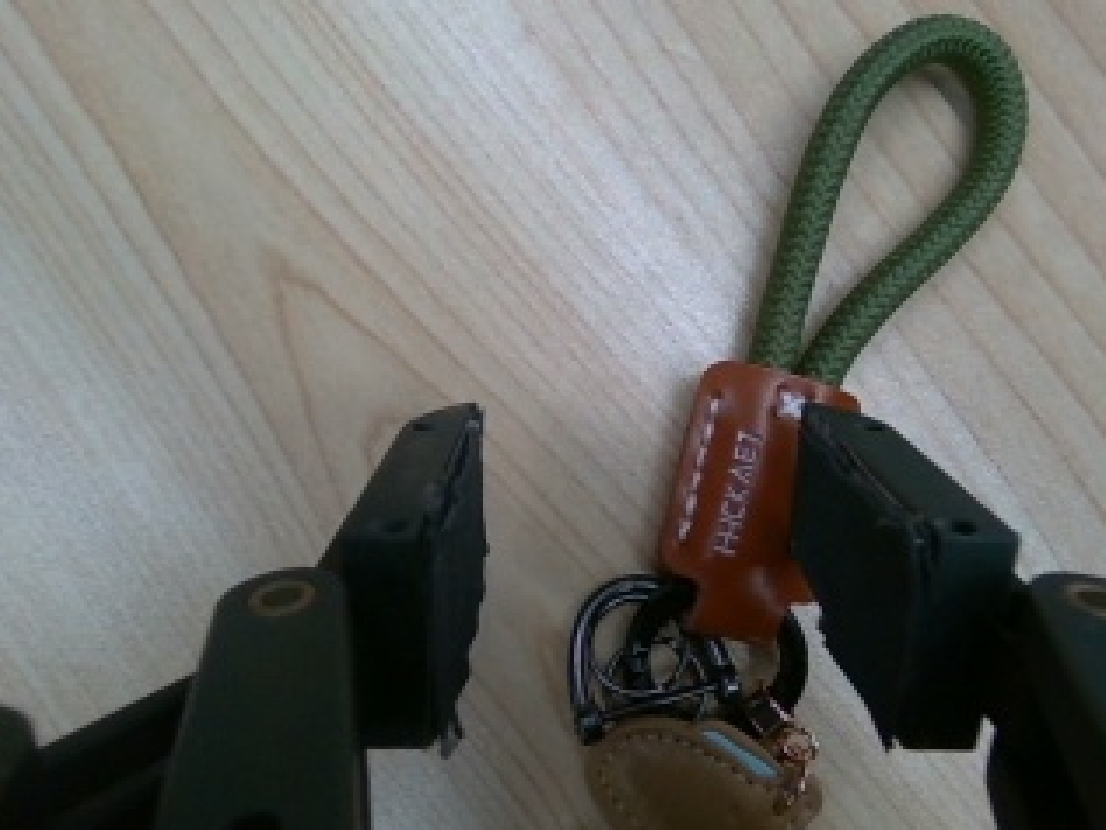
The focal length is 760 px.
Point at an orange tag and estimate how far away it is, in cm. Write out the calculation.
Pixel: (729, 516)
Opposite edges: (717, 637), (785, 372)
Apparent size = sqrt((785 - 717)^2 + (637 - 372)^2) = 274 px
True size: about 4.0 cm
Distance = focal length * true size / apparent size = 760 * 4.0 / 274 = 11.1 cm
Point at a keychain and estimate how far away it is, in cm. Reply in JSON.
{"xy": [698, 744], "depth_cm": 11.1}
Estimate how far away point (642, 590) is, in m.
0.117
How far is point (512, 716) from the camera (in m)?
0.119
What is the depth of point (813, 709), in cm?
12.1
